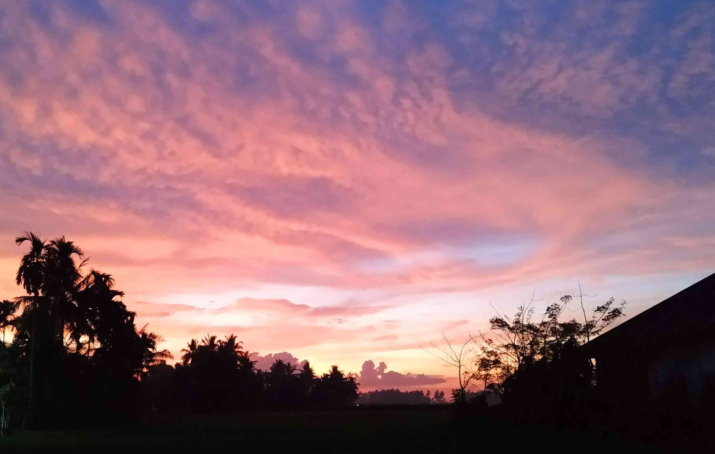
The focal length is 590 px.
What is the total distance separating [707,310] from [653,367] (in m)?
2.24

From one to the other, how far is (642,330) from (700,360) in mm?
2363

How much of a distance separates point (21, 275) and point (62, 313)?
10.8ft

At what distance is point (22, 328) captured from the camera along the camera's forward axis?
33.6 m

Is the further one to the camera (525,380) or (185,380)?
(185,380)

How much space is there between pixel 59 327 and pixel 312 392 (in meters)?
41.3

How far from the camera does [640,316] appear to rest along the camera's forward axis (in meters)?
20.3

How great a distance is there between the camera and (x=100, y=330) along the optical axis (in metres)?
36.8

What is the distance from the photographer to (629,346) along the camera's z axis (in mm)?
18089

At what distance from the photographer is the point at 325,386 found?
7264 cm

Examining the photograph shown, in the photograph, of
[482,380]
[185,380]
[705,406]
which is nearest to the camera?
[705,406]

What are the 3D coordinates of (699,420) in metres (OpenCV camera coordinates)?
(8.72, 4.93, 15.18)

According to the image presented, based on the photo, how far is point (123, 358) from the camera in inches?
1552

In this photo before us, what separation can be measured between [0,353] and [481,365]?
35319 mm

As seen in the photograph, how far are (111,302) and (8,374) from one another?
740cm

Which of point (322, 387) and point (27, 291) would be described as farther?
point (322, 387)

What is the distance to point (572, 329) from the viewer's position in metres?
22.0

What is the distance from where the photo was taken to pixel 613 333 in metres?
20.2

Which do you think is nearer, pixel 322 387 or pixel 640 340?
pixel 640 340

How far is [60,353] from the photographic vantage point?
33.9 metres

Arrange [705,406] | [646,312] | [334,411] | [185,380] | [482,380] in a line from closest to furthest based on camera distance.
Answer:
[705,406]
[646,312]
[482,380]
[334,411]
[185,380]

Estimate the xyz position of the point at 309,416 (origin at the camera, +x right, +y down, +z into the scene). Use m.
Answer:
(-3.43, 13.52, 42.11)

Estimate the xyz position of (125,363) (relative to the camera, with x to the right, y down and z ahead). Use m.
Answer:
(-15.78, 9.21, 39.68)
